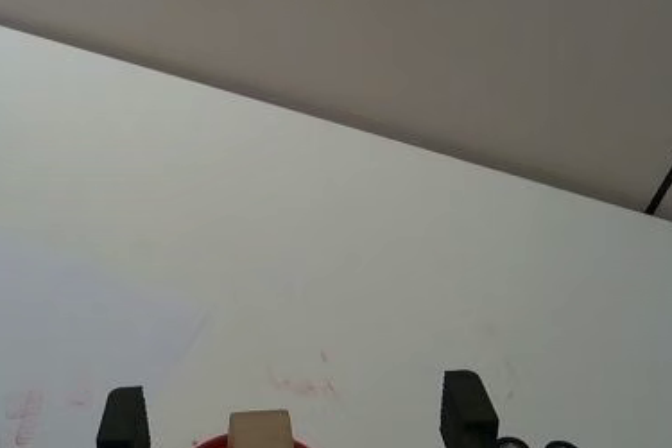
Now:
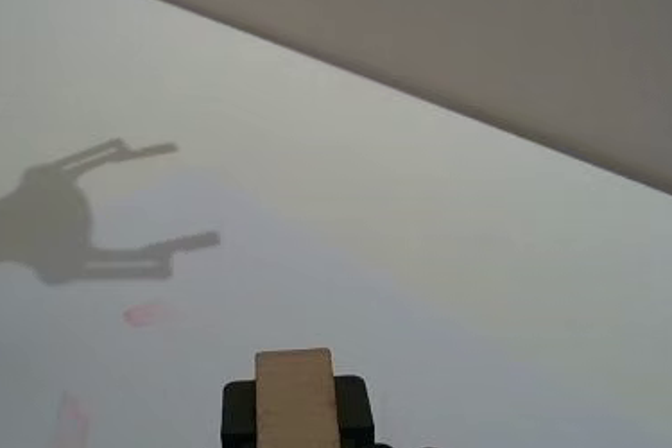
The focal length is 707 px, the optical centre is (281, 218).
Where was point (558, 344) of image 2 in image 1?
[79, 221]
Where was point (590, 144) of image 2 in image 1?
[134, 39]
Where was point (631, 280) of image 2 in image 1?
[157, 154]
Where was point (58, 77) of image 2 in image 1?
out of view
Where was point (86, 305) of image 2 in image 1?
out of view
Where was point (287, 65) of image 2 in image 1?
out of view
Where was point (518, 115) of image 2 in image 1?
[68, 19]
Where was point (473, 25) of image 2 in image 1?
out of view
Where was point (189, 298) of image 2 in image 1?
out of view
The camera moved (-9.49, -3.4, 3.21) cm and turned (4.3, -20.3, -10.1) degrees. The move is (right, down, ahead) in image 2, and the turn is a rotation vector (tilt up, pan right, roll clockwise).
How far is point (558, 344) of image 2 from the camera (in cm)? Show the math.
In image 1: (79, 221)
Lens distortion: small
Corrected for the turn = (79, 221) rotated by (-4.3, 20.3, 10.1) degrees = (331, 261)
Disparity in x = 331 - 558 = -227 px
Pixels from centre = 331 - 281 = 50 px
Depth = (focal length × move right - pixels from centre × move ahead) / disparity = (707 × (-9.49) - 50 × 3.21) / (-227) = (-6709.43 - 160.5) / (-227) = -6869.93 / (-227) = 30.3 cm
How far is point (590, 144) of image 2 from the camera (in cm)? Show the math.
In image 1: (134, 39)
Lens distortion: small
Corrected for the turn = (134, 39) rotated by (-4.3, 20.3, 10.1) degrees = (415, 95)
Disparity in x = 415 - 590 = -175 px
Pixels from centre = 415 - 281 = 134 px
Depth = (focal length × move right - pixels from centre × move ahead) / disparity = (707 × (-9.49) - 134 × 3.21) / (-175) = (-6709.43 - 430.14) / (-175) = -7139.57 / (-175) = 40.8 cm
